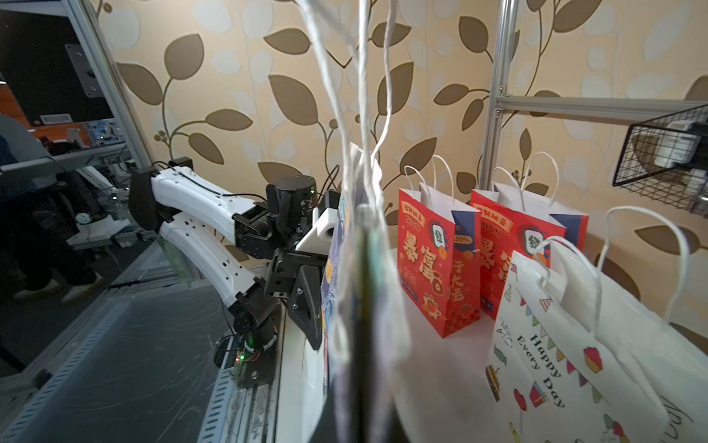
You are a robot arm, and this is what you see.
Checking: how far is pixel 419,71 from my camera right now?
Close to 72.0 centimeters.
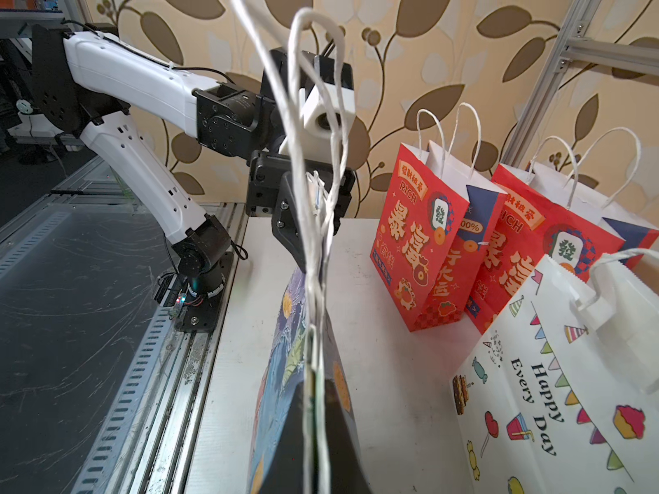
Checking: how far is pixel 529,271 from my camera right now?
Close to 44.5 centimeters.
